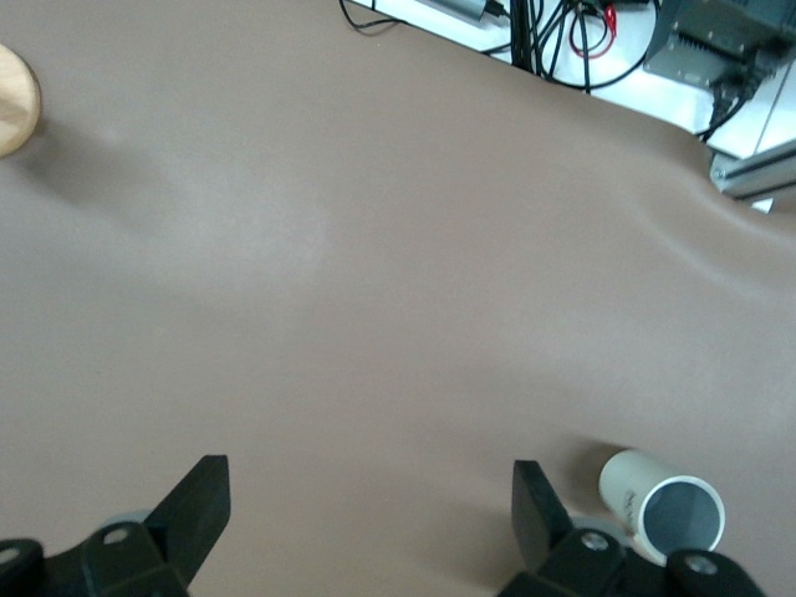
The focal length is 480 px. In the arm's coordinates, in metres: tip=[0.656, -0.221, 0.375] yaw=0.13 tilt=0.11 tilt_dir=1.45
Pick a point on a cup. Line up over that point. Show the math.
Cup: pixel (673, 513)
Going straight down, the gripper lands at: (384, 367)
Gap right in the picture ≈ 0.285 m
Gap up in the picture ≈ -0.146 m
Picture right, in the arm's axes = (cos(yaw), sin(yaw)) = (cos(0.13), sin(0.13)) = (0.992, 0.130)
Picture up, in the arm's axes = (-sin(yaw), cos(yaw)) = (-0.130, 0.992)
Move = gap right · picture right + gap up · picture up = 0.285 · (0.992, 0.130) + (-0.146) · (-0.130, 0.992) = (0.302, -0.108) m
Target = tip + move = (0.656, -0.221) + (0.302, -0.108) = (0.958, -0.329) m
Distance to move = √(0.302² + (-0.108)²) = 0.321 m
Lined up before the move (within 0.02 m)? 0.321 ≥ 0.02, so no
